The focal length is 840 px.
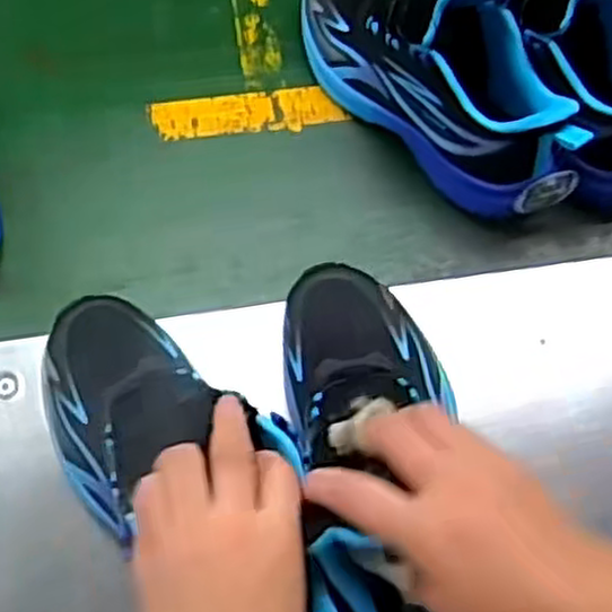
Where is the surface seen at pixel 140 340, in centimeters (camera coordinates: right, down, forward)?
(-9.6, 1.9, 49.4)

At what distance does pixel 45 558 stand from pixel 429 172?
356 mm

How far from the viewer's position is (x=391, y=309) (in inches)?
19.84

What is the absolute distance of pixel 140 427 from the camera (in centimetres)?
45.2

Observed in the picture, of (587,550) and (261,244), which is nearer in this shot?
(587,550)

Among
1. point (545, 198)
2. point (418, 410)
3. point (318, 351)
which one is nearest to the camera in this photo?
point (418, 410)

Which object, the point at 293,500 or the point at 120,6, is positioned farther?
the point at 120,6

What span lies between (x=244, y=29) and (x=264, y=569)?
461 millimetres

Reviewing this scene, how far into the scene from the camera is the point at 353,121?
0.65 meters

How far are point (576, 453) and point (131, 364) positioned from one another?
282 millimetres

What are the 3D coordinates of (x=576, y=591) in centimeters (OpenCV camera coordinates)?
(10.5, 11.0, 34.2)

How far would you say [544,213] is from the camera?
0.63 metres

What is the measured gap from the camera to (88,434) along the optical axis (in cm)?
47.9

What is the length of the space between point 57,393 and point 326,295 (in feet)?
0.54

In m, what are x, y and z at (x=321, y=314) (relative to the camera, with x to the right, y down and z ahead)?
(0.009, 0.004, 0.497)

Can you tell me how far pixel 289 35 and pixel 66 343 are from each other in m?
0.33

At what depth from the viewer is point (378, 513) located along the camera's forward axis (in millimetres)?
368

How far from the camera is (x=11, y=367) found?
1.781 feet

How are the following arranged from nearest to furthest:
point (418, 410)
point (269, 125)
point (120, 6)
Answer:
point (418, 410)
point (269, 125)
point (120, 6)

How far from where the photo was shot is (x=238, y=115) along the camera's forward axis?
2.123 feet

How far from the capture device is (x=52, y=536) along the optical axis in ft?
1.66

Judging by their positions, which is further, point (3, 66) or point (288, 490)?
point (3, 66)

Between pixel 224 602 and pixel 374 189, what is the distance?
343mm
